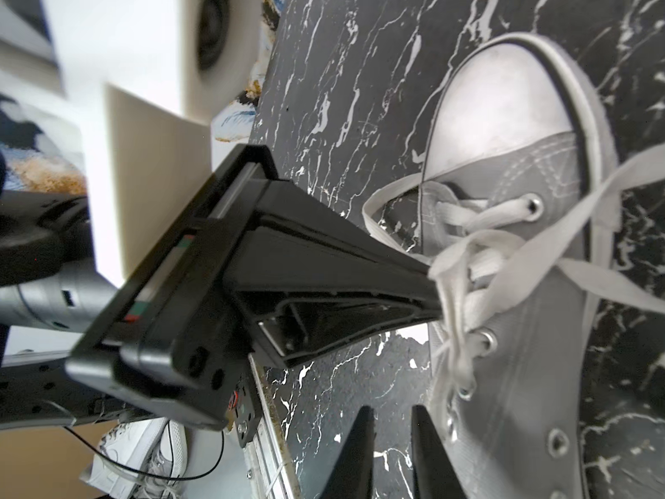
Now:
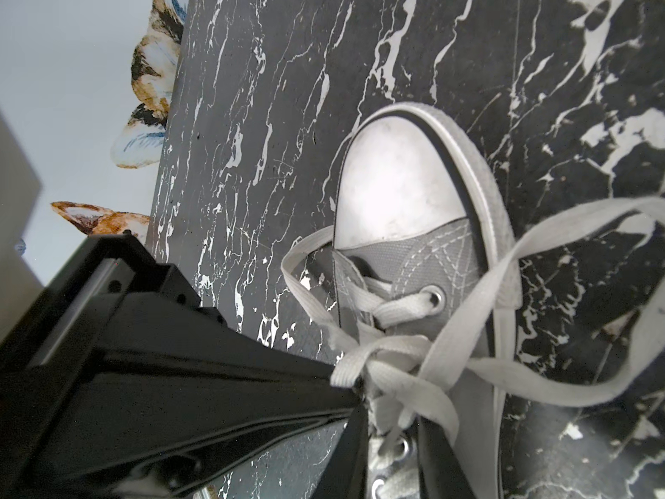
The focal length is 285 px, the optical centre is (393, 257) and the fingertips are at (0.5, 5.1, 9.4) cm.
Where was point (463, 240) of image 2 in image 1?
[567, 152]
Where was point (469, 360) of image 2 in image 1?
[562, 258]
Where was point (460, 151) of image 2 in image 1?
[569, 71]
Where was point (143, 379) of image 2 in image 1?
[289, 237]
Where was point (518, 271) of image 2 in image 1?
[618, 197]
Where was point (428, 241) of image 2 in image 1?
[532, 151]
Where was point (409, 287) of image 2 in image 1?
[508, 196]
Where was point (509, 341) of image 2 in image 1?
[606, 259]
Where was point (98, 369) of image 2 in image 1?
[258, 224]
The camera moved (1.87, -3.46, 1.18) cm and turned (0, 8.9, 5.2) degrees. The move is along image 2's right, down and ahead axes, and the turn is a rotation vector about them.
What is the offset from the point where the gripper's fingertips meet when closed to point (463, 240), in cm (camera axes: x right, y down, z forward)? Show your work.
In image 1: (567, 152)
Lens distortion: small
Corrected for the turn = (567, 152) rotated by (0, -8.9, -5.2) degrees = (502, 147)
Shift in y = 147 - 240 = -93 px
Pixels from centre = 147 - 257 = -110 px
Depth = (focal length * move down - pixels from centre * move ahead) / shift = (285 * (-3.46) - (-110) * 1.18) / (-93) = (-986.1 - (-129.8)) / (-93) = -856.3 / (-93) = 9.2 cm
Right of the camera = (x - centre x) * depth / focal length = (463 - 393) * 9.2 / 285 = 2.3 cm
Down from the camera = (y - centre y) * depth / focal length = (240 - 257) * 9.2 / 285 = -0.5 cm
Offset = (right, down, depth) - fingertips = (2.3, -0.5, 9.2) - (0.5, 5.1, 9.4) = (1.8, -5.6, -0.2) cm
Between the fingers? no
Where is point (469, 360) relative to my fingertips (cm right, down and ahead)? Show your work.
In image 1: (562, 258)
Lens distortion: small
Corrected for the turn = (562, 258) rotated by (0, -8.9, -5.2) degrees = (506, 246)
Shift in y = 246 - 360 = -114 px
Pixels from centre = 246 - 257 = -11 px
Depth = (focal length * move down - pixels from centre * move ahead) / shift = (285 * (-3.46) - (-11) * 1.18) / (-114) = (-986.1 - (-12.98)) / (-114) = -973.12 / (-114) = 8.5 cm
Right of the camera ≈ 2.3 cm
Down from the camera ≈ 2.9 cm
Offset = (right, down, depth) - fingertips = (2.3, 2.9, 8.5) - (0.5, 5.1, 9.4) = (1.8, -2.2, -0.9) cm
Between the fingers? no
